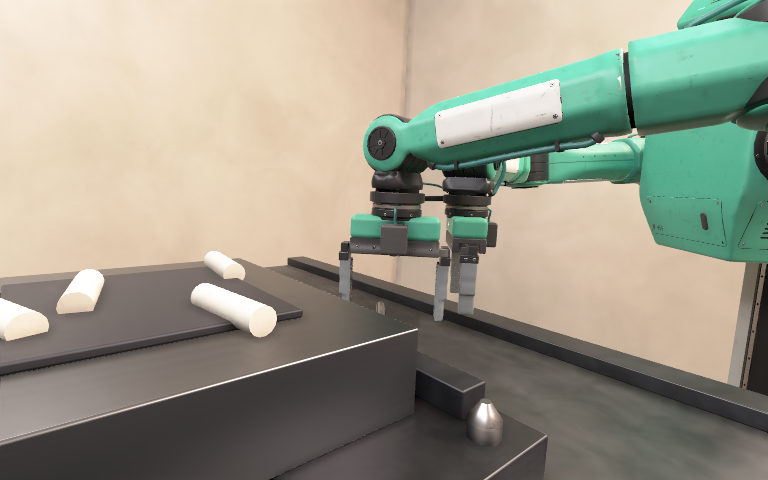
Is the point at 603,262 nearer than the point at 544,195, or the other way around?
the point at 603,262

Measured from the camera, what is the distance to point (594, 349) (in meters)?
0.553

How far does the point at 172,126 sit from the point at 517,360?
190.9 centimetres

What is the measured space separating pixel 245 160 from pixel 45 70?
0.841 metres

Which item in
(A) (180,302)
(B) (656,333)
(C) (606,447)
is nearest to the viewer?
(A) (180,302)

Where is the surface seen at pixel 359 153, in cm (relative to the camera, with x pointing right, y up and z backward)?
(-15.4, 54.4, -264.2)

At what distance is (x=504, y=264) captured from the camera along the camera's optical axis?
7.609 ft

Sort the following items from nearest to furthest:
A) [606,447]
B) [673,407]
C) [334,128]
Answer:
1. [606,447]
2. [673,407]
3. [334,128]

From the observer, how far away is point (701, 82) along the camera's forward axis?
32.9 cm

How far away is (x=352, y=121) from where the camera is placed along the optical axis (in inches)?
101.41

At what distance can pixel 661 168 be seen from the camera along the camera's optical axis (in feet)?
2.969

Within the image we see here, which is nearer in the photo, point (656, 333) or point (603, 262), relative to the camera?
point (656, 333)

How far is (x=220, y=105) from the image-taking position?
6.730 feet

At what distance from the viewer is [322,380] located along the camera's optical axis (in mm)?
265

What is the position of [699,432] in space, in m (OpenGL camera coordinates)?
(0.303, -0.185, -0.403)

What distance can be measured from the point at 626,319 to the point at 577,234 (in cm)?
43.3

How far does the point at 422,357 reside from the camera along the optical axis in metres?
0.377

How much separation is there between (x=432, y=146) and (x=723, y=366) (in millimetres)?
1801

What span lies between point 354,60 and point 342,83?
0.558 feet

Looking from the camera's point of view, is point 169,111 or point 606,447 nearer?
point 606,447

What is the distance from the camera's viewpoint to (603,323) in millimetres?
1940

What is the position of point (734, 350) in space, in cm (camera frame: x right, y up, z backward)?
(79.1, -24.9, -94.8)

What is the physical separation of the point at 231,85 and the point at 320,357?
2119mm
